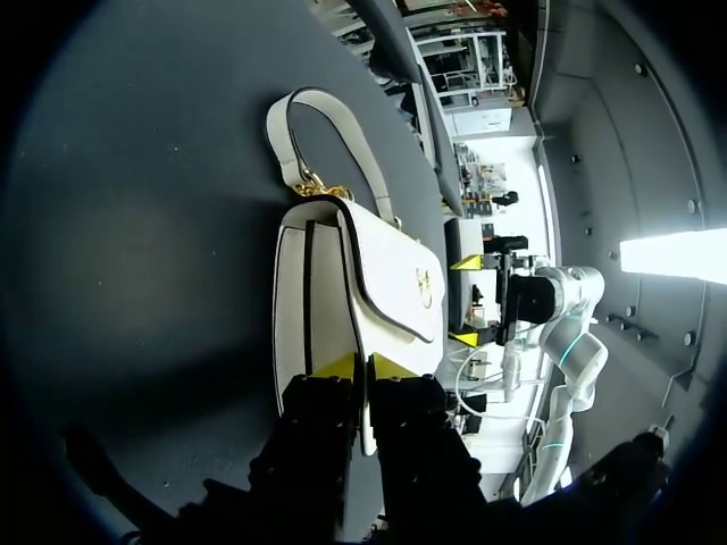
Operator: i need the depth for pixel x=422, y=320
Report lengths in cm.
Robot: 16.0 centimetres.
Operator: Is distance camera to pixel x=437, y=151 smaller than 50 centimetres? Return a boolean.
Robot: False
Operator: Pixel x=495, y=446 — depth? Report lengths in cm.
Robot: 406.2 centimetres.
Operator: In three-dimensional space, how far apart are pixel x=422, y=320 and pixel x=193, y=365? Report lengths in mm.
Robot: 140 millimetres.
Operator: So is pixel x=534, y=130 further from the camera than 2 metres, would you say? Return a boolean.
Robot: True
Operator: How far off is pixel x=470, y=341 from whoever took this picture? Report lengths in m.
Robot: 0.299 metres.
